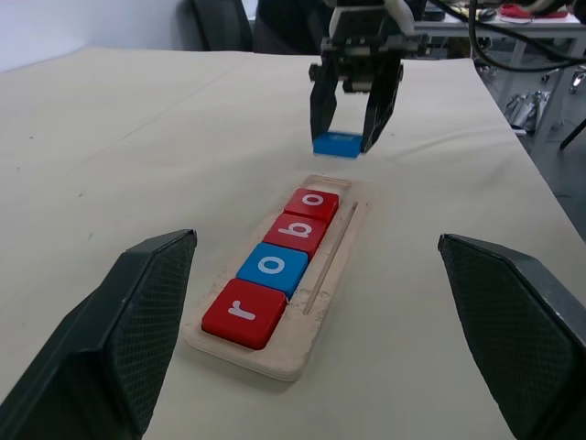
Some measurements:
1. Give me the range from the camera to the wooden tray seen at 334,276. Round it.
18 centimeters.
2. Who is nearer to the camera, the spot at pixel 417,37 or the spot at pixel 509,298?
The spot at pixel 509,298.
3. What is the distance between the spot at pixel 142,117 and the wooden tray seen at 334,276, measured point to point? Round it.
34 centimeters.
4. Depth to the spot at pixel 168,115, please. Round it.
41 centimeters.
